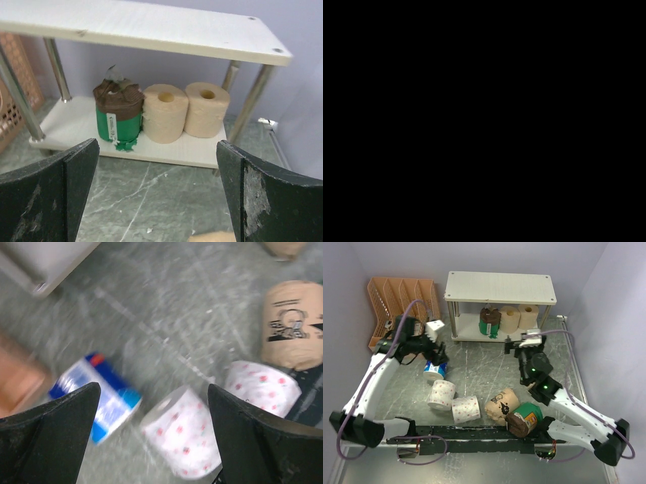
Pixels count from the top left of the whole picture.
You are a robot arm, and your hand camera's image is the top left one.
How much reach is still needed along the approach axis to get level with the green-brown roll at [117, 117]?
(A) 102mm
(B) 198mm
B
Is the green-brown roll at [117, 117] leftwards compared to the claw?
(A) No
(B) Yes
B
